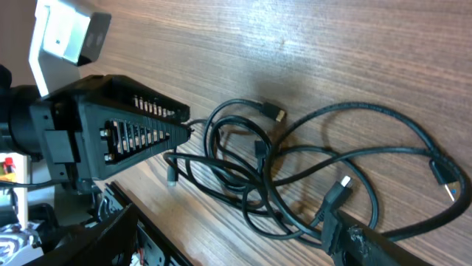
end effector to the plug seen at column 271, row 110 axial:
18.1cm
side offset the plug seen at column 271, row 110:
right: 4.0cm
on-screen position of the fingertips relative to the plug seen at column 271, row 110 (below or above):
below
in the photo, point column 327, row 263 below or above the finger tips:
below
